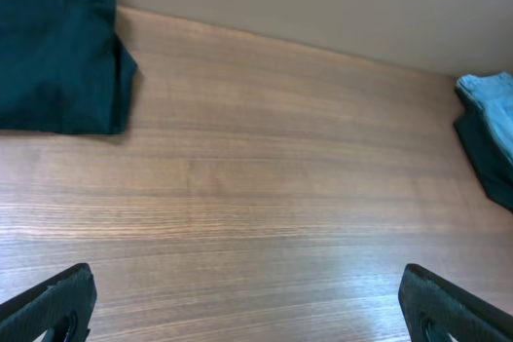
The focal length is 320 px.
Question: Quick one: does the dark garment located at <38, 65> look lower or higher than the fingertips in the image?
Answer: Higher.

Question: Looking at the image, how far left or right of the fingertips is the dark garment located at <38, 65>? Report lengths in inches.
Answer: 8.8 in left.

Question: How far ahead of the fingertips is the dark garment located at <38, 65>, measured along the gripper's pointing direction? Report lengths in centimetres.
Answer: Around 27.3 cm.

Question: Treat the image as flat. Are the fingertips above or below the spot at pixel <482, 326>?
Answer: Above.

